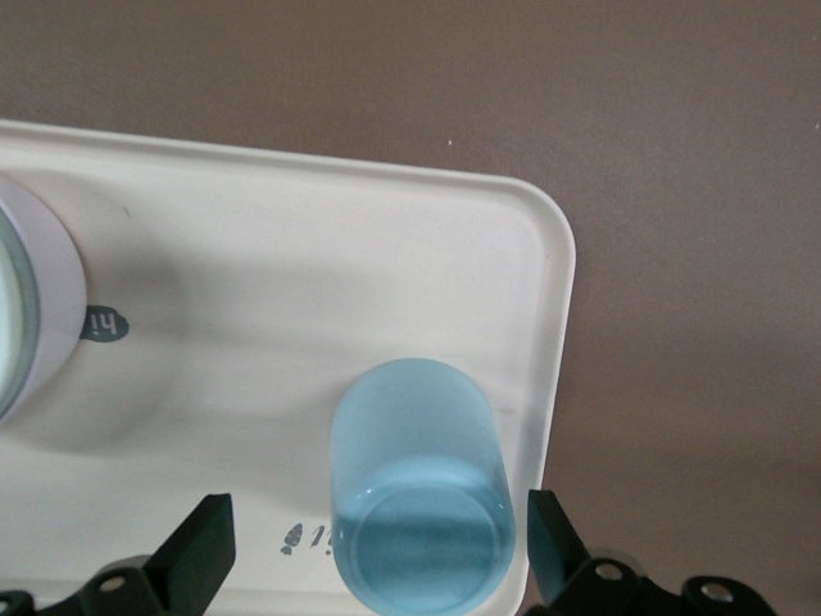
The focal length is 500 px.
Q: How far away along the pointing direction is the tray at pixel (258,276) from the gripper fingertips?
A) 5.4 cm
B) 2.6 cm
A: A) 5.4 cm
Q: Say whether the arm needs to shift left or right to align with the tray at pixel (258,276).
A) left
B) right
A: A) left
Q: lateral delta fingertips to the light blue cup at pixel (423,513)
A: right by 1.3 cm
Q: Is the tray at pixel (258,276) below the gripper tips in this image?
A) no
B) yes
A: A) no
